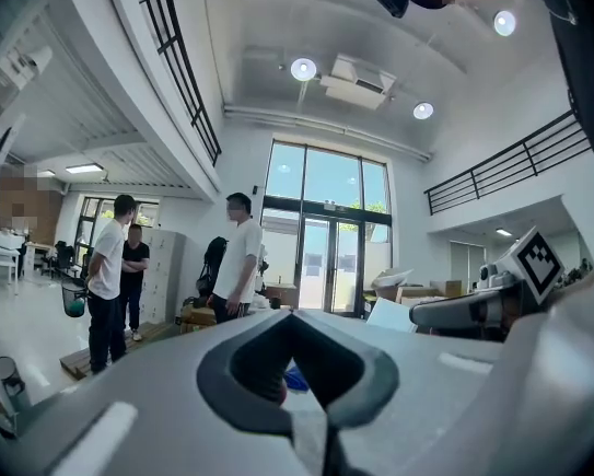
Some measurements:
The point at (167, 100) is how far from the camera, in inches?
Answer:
40.8
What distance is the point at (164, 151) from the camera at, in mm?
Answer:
1443
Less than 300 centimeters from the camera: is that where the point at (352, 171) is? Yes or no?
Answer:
no
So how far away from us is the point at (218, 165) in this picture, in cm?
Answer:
331.2
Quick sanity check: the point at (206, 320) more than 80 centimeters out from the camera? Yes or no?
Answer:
yes
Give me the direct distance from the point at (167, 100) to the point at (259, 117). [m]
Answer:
2.766
